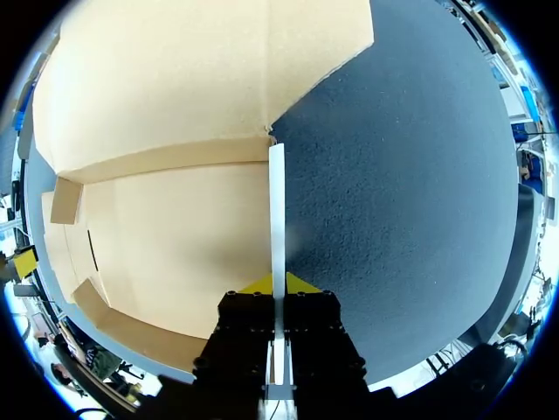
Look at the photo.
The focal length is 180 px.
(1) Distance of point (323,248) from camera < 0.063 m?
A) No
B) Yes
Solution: A) No
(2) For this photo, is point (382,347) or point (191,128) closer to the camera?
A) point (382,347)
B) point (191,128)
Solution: B) point (191,128)
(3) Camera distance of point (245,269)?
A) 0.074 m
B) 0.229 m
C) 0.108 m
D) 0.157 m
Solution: C) 0.108 m
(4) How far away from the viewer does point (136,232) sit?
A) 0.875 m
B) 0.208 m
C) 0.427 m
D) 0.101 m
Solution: D) 0.101 m
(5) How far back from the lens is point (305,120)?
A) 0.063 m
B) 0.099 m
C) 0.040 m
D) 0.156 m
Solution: B) 0.099 m
